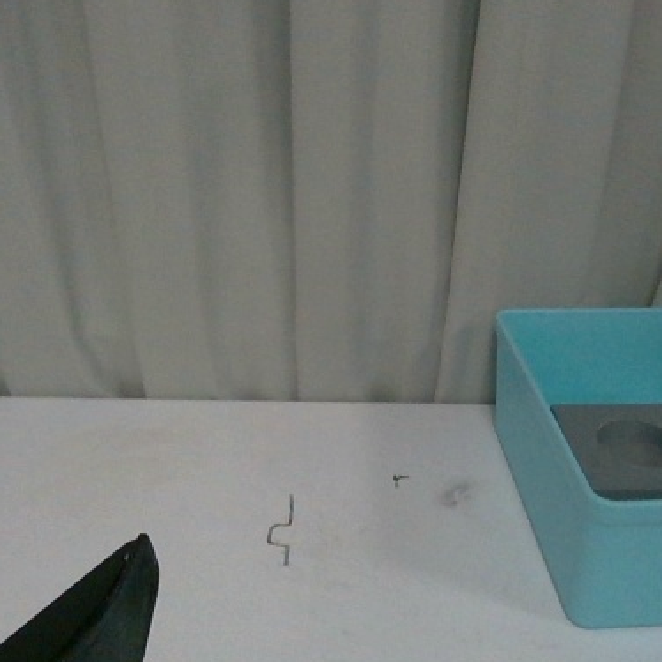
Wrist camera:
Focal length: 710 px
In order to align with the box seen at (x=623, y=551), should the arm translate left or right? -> right
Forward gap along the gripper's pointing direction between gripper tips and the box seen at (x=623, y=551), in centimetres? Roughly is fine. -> 20 centimetres
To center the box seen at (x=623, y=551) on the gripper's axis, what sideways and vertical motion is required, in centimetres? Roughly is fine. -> right 13 centimetres / down 19 centimetres
